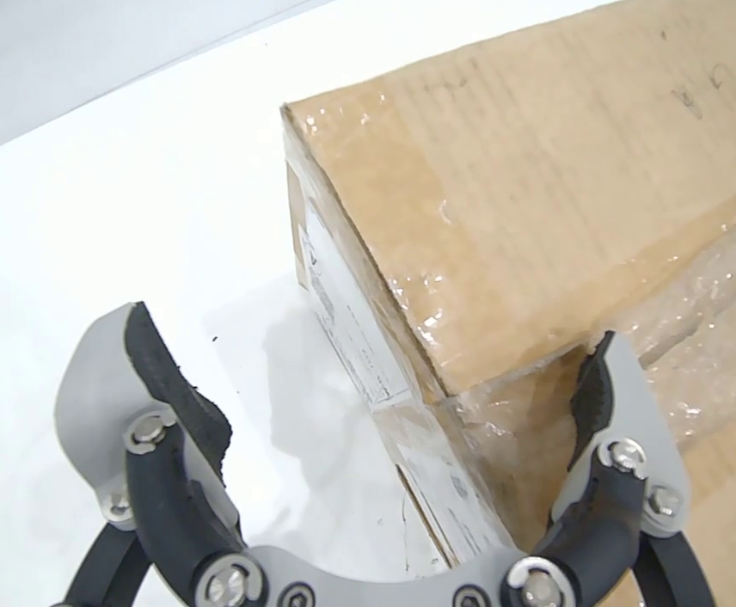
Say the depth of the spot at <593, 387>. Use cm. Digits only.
10.0
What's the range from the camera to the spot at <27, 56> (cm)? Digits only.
99.8
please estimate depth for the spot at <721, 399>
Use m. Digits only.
0.116
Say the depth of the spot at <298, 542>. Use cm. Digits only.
23.2
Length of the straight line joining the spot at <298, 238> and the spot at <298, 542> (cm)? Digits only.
17.3
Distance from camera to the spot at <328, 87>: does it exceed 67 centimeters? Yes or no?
no
